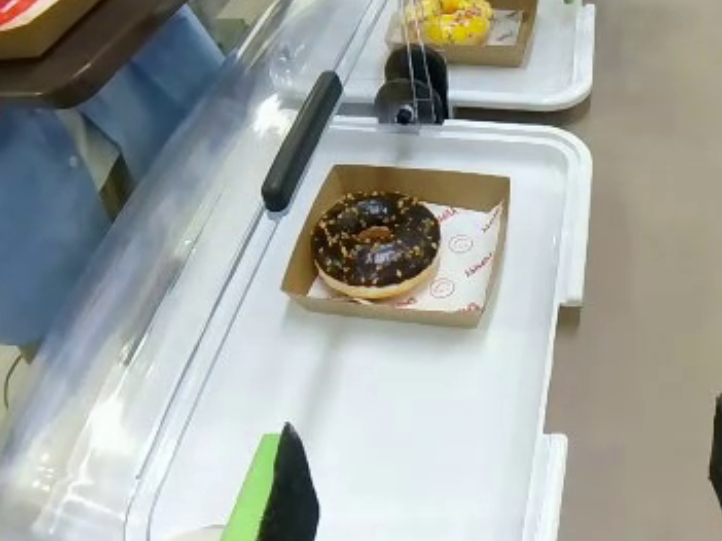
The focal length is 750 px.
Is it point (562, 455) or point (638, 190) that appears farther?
point (638, 190)

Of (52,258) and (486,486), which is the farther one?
(52,258)

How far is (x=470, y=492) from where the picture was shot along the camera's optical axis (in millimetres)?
423

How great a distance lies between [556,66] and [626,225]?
0.685 ft

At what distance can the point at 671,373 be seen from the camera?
488mm

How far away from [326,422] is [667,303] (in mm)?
271

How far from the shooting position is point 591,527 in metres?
0.416

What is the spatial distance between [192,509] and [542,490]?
0.207 metres

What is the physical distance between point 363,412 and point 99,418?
0.177 metres

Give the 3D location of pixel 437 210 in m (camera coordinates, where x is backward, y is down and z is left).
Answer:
(-0.586, -0.047, -0.060)

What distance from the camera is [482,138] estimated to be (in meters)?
0.611

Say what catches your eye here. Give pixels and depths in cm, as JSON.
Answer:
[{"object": "chocolate donut", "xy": [377, 239], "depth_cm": 54.4}]

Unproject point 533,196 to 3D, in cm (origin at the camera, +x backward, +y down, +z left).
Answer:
(-59.3, -6.0, -14.0)

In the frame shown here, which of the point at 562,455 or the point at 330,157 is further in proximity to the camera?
the point at 330,157

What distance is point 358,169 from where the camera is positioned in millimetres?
587

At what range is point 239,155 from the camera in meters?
0.654

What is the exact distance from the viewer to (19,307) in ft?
2.181

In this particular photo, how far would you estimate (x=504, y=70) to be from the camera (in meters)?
0.713
